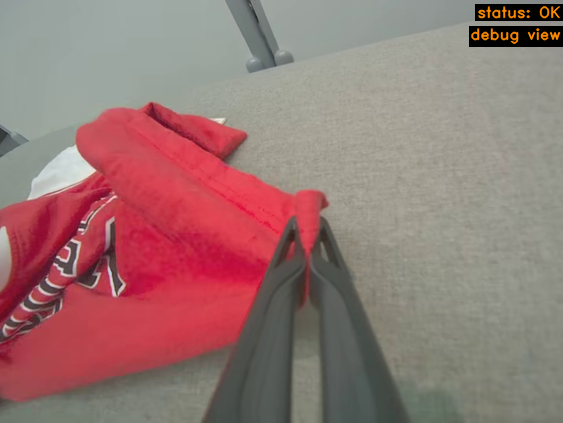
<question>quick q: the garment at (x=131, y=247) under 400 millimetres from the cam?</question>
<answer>yep</answer>
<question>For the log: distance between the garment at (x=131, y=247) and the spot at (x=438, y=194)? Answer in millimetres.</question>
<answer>193</answer>
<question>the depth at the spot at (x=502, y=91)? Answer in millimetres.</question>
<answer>182</answer>
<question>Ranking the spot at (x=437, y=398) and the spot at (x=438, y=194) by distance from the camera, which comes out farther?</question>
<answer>spot at (x=438, y=194)</answer>
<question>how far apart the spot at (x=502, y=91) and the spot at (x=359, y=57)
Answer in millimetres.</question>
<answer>147</answer>
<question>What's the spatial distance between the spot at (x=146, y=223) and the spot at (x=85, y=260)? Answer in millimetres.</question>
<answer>64</answer>
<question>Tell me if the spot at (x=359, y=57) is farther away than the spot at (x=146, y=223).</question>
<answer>yep</answer>
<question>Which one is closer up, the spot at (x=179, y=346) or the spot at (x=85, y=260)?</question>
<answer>spot at (x=179, y=346)</answer>
